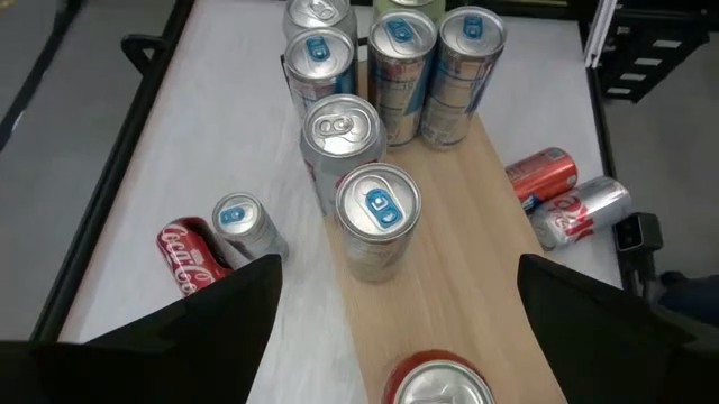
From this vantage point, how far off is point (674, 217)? approx. 139.0 centimeters
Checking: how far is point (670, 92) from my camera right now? approx. 160.8 centimeters
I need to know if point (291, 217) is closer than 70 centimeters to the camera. yes
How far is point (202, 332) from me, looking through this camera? approx. 6.6 centimeters
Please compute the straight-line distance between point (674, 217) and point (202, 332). approx. 181.1 centimeters
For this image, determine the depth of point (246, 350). approx. 8.4 centimeters
